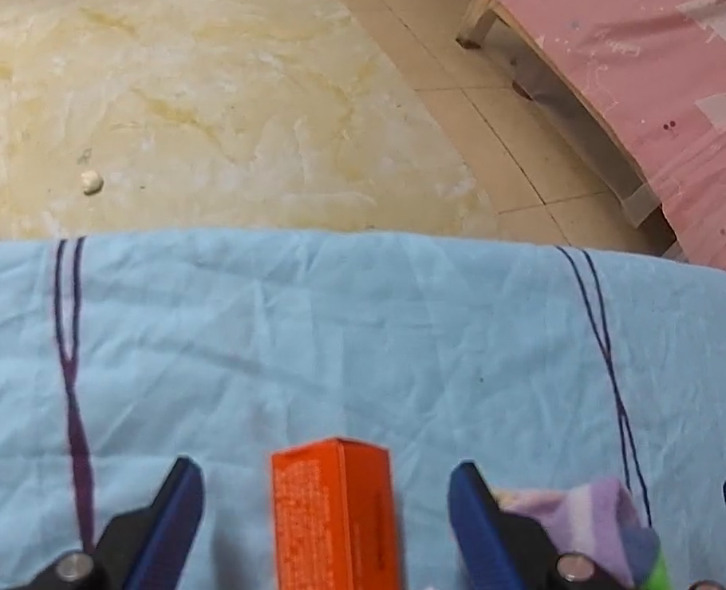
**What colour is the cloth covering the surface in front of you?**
Light blue

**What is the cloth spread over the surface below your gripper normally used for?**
It is normally used to cover a surface such as a table or bed.

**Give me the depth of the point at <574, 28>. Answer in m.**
1.26

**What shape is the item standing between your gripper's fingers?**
It is a tall rectangular box shape with straight edges.

